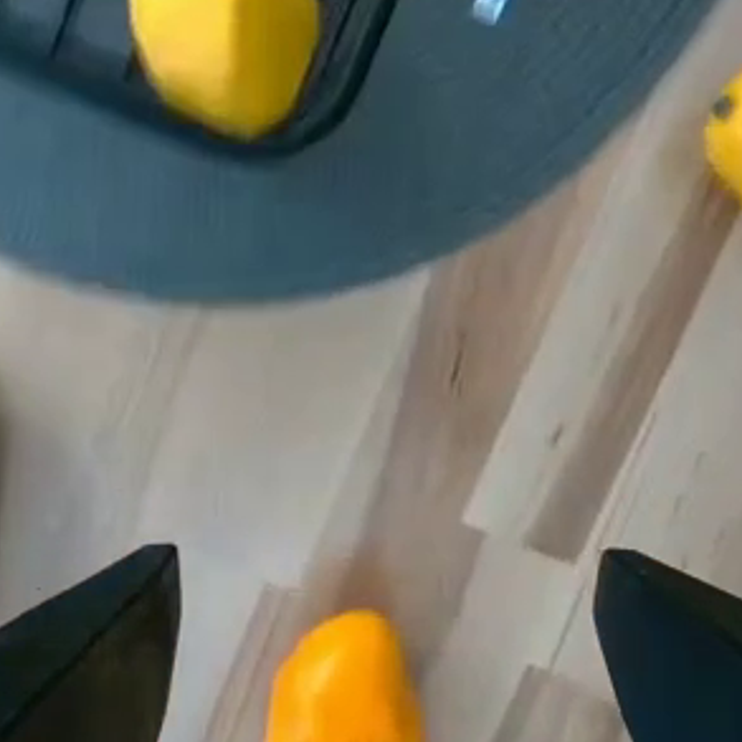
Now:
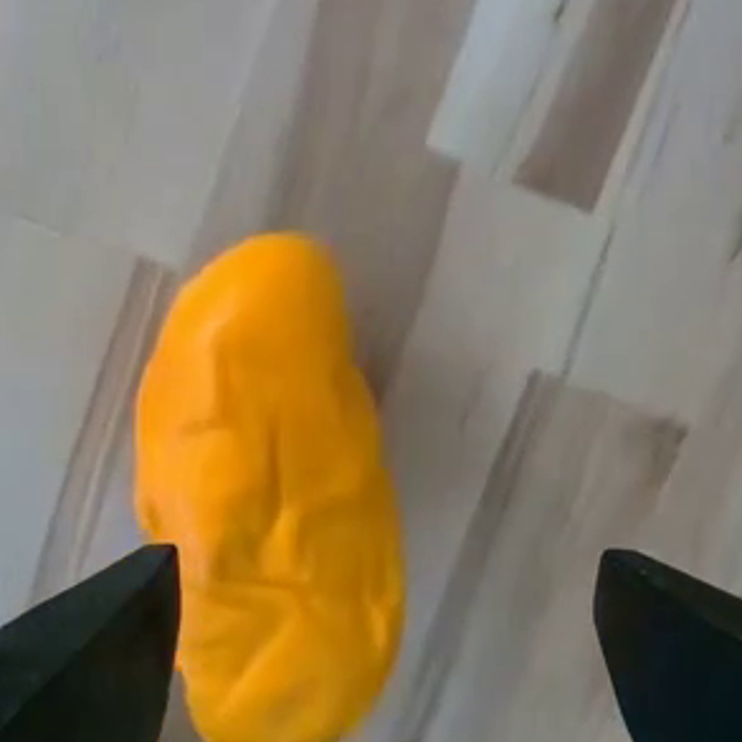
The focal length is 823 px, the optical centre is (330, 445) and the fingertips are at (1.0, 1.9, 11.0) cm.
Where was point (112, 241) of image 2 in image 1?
[249, 572]
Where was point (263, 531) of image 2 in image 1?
out of view
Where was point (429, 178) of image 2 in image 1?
[463, 541]
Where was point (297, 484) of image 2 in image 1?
out of view
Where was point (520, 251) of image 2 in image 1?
[524, 589]
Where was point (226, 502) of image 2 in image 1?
out of view
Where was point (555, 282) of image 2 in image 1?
[547, 608]
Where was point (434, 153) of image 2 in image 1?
[467, 526]
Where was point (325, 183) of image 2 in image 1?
[393, 541]
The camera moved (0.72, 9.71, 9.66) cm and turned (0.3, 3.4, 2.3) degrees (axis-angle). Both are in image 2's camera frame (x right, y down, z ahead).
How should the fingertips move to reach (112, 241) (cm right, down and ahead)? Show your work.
In image 1: (249, 572)
Lens distortion: small
Without the rotation = (249, 572) rotated by (-0.3, -3.4, -2.3) degrees = (205, 582)
Disparity in y = 582 - 241 = 341 px
Pixels from centre = 582 - 445 = 137 px
Depth = (focal length * move down - pixels from centre * move ahead) / disparity = (823 * 9.71 - 137 * 9.66) / 341 = (7991.33 - 1323.42) / 341 = 6667.91 / 341 = 19.6 cm
Right of the camera = (x - centre x) * depth / focal length = (112 - 330) * 19.6 / 823 = -5.2 cm
Down from the camera = (y - centre y) * depth / focal length = (241 - 445) * 19.6 / 823 = -4.9 cm
Offset = (right, down, depth) - fingertips = (-5.2, -4.9, 19.6) - (1.0, 1.9, 11.0) = (-6.2, -6.8, 8.6) cm
Is that point where the fingertips would close? no
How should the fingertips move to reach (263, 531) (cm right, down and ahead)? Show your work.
In image 1: out of view, so can't triangulate
Depth by eye: about 15.7 cm
Right of the camera = (x - centre x) * depth / focal length = (263 - 330) * 15.7 / 823 = -1.3 cm
Down from the camera = (y - centre y) * depth / focal length = (531 - 445) * 15.7 / 823 = 1.6 cm
Offset = (right, down, depth) - fingertips = (-1.3, 1.6, 15.7) - (1.0, 1.9, 11.0) = (-2.3, -0.3, 4.7) cm
Is that point where the fingertips would close? no
